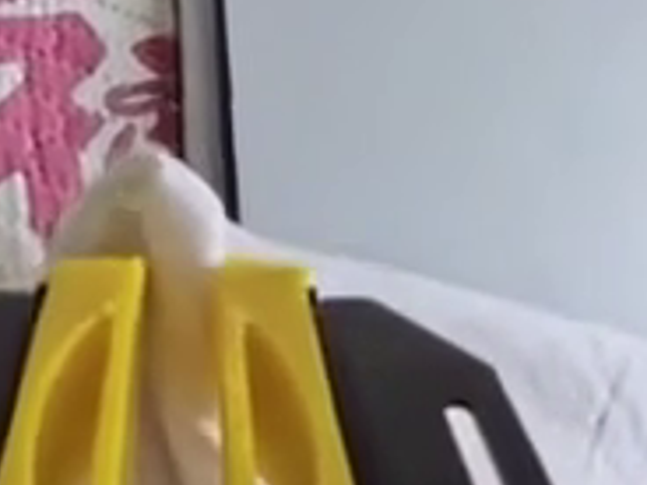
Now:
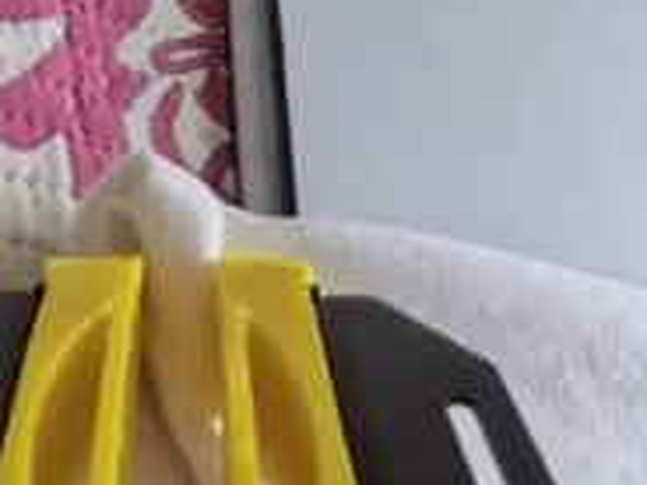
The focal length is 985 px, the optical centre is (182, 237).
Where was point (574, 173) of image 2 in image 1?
[511, 212]
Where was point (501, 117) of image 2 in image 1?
[439, 159]
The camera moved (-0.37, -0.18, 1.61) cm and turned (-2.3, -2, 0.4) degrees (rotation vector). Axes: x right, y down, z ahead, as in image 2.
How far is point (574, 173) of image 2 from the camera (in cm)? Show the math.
Same point in image 1: (511, 212)
Lens distortion: too large to triangulate
Depth by eye ≈ 29.6 cm
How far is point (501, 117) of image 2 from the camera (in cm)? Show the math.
Same point in image 1: (439, 159)
Lens distortion: too large to triangulate
Depth by eye ≈ 28.7 cm
